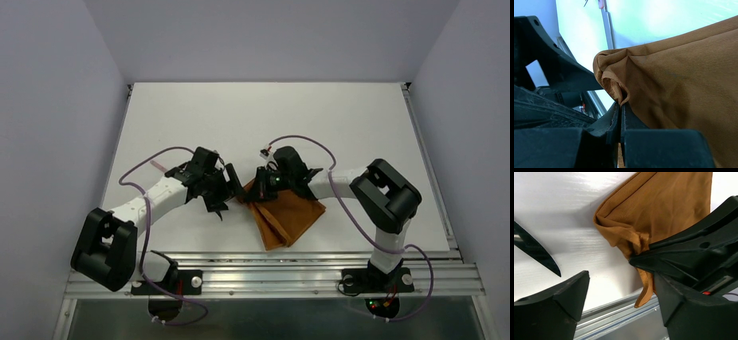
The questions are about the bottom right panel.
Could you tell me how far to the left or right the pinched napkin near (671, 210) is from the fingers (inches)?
Right 3.1 in.
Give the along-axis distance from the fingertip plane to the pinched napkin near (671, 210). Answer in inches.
4.5 in.
